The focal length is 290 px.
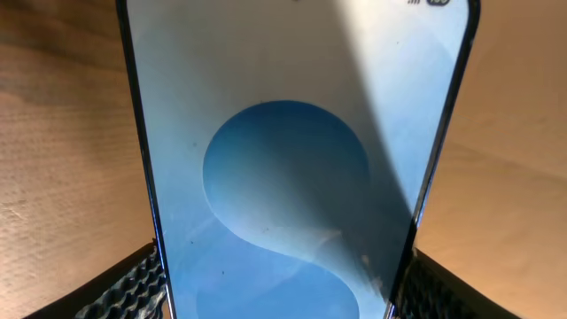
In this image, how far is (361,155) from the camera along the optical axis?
0.245 feet

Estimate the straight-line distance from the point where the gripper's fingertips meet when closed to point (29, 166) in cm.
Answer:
12.5

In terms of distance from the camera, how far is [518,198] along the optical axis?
2.539 feet

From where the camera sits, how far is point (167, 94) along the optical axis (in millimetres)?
71

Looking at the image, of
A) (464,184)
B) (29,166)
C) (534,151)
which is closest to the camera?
(29,166)

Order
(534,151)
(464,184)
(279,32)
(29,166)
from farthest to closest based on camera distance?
(464,184), (534,151), (29,166), (279,32)

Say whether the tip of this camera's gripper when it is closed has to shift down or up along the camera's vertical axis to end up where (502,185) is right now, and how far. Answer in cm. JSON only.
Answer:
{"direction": "down", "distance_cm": 3.8}

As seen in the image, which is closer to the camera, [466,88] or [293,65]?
[293,65]

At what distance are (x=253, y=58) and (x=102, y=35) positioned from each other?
4.35 inches

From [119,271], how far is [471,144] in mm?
945

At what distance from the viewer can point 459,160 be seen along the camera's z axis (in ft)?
2.76

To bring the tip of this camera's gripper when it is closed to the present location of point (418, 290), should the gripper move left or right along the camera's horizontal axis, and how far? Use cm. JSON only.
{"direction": "right", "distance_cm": 4.0}

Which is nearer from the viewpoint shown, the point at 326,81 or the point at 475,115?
the point at 326,81

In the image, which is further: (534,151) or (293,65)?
(534,151)

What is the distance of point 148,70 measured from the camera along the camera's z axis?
0.225ft

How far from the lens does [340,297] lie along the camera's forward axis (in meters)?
0.09

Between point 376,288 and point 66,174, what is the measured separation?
0.15 meters

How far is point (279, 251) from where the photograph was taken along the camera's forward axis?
0.09 meters

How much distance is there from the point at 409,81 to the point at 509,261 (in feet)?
3.30

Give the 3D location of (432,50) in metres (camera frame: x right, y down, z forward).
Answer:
(0.033, -0.025, 0.064)

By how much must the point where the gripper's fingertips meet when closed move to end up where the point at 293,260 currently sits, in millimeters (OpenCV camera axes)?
(3, -3, -7)

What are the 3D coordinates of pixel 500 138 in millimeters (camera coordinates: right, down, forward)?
(588, -58, 779)

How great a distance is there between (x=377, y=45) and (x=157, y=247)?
3.32 inches

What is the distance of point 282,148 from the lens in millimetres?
75

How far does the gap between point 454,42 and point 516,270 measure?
1.02m

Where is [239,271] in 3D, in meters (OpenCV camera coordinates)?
(-0.014, 0.035, 0.090)

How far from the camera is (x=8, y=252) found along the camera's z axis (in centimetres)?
13.6
